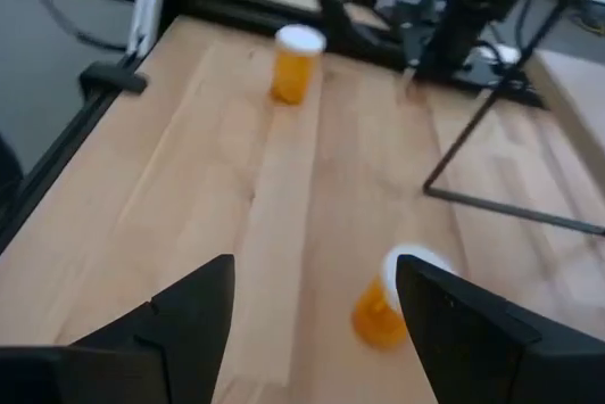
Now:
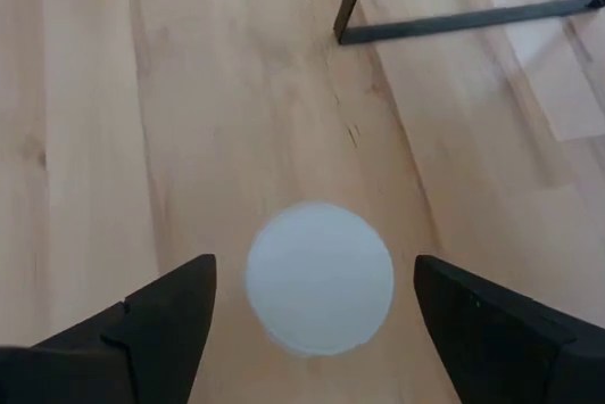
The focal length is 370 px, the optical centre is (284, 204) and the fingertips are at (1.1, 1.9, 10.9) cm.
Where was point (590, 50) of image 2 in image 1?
[604, 256]
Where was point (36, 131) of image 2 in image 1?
[251, 184]
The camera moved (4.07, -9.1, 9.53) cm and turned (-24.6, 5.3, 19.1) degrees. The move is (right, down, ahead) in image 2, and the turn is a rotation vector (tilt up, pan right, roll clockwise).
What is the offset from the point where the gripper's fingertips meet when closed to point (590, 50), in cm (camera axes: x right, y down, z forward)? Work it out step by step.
Match in image 1: (604, 256)
Lens distortion: small
Without the rotation = (604, 256) rotated by (24.6, -5.3, -19.1) degrees = (547, -8)
Shift in y = -8 - 50 = -58 px
Pixels from centre = -8 - 204 = -212 px
Depth = (focal length × move down - pixels from centre × move ahead) / shift = (370 × (-9.1) - (-212) × 9.53) / (-58) = (-3367 - (-2020.36)) / (-58) = -1346.64 / (-58) = 23.2 cm
Right of the camera ≈ 19.4 cm
Down from the camera ≈ -9.8 cm
Offset = (right, down, depth) - fingertips = (19.4, -9.8, 23.2) - (1.1, 1.9, 10.9) = (18.3, -11.7, 12.3) cm
Would closing now pinch that exact spot? no
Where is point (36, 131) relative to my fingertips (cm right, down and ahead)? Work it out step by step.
Match in image 1: (251, 184)
Lens distortion: small
Without the rotation = (251, 184) rotated by (24.6, -5.3, -19.1) degrees = (176, 32)
Shift in x = 176 - 36 = 140 px
Pixels from centre = 176 - 284 = -108 px
Depth = (focal length × move right - pixels from centre × move ahead) / shift = (370 × 4.07 - (-108) × 9.53) / 140 = (1505.9 - (-1029.24)) / 140 = 2535.14 / 140 = 18.1 cm
Right of the camera = (x - centre x) × depth / focal length = (36 - 284) × 18.1 / 370 = -12.1 cm
Down from the camera = (y - centre y) × depth / focal length = (131 - 204) × 18.1 / 370 = -3.6 cm
Offset = (right, down, depth) - fingertips = (-12.1, -3.6, 18.1) - (1.1, 1.9, 10.9) = (-13.2, -5.5, 7.2) cm
Would closing now pinch that exact spot? no
